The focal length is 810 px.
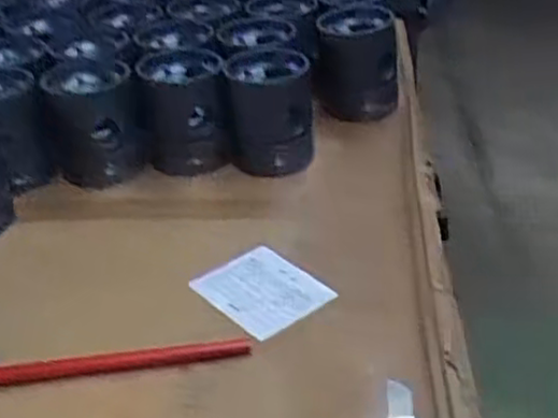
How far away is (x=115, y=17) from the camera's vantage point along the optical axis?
112.1 centimetres

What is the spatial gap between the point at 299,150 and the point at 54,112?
0.278 metres

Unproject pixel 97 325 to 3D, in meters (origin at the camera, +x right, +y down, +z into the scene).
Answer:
(-0.175, 0.112, 0.788)

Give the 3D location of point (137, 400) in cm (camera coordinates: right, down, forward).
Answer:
(-10.6, 14.3, 61.1)

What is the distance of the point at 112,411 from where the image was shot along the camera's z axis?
60.3 cm

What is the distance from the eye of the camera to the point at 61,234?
2.582ft

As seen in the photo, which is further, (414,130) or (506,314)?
(506,314)

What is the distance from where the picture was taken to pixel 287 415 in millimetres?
600

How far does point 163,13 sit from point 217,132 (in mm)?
345

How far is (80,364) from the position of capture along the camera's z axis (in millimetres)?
636

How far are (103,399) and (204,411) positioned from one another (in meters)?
0.080

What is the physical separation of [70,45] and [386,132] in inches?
16.25

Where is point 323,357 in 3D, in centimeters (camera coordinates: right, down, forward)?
(3.6, 12.1, 66.1)

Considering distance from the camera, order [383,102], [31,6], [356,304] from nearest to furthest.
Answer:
[356,304] → [383,102] → [31,6]

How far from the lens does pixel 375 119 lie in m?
1.028

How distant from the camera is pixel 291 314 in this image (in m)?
0.701

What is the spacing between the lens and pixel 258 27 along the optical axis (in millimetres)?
1039

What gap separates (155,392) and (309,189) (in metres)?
0.350

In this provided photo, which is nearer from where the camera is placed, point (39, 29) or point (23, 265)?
point (23, 265)

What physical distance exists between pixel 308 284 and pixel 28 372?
0.245 m

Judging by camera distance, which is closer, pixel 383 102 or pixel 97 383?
pixel 97 383

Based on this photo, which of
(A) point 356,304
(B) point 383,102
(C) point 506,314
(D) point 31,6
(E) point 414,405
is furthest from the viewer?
(C) point 506,314

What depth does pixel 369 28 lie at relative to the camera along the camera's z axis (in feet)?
3.432
